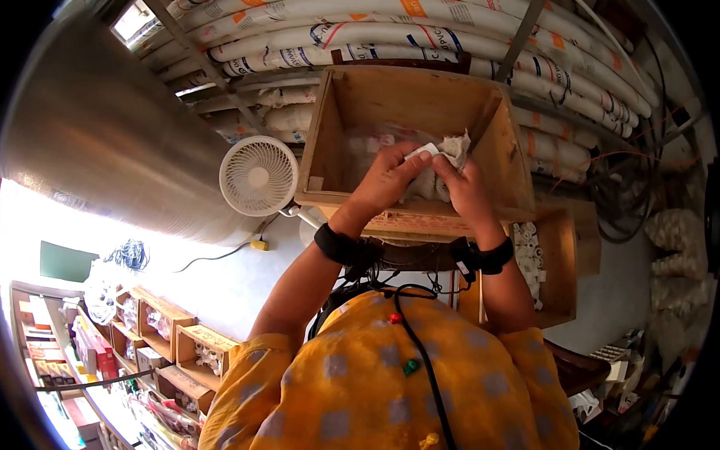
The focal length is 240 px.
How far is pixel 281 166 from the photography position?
0.628m

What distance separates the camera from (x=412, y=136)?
56.8cm

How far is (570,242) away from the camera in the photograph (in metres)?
0.611

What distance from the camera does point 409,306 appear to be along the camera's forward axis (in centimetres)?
33.1

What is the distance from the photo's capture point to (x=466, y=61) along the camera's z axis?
1.722 ft

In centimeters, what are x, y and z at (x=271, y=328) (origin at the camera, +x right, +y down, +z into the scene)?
(-11.6, 13.7, 28.3)

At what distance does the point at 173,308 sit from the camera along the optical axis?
1255 mm

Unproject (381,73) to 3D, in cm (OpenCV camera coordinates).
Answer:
(4.5, -30.4, 41.4)

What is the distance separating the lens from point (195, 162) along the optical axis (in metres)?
0.758

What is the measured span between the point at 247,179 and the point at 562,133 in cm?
158.4

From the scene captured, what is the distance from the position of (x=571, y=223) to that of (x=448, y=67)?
67.5 cm

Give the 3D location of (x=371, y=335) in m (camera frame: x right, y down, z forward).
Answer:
(0.013, 0.125, 0.254)

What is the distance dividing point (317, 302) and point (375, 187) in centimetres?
17.4

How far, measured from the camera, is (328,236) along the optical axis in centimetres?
30.8

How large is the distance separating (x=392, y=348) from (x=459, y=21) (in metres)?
0.735

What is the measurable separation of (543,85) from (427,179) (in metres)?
0.752

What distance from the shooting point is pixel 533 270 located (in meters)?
0.744

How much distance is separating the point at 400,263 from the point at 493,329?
537 millimetres
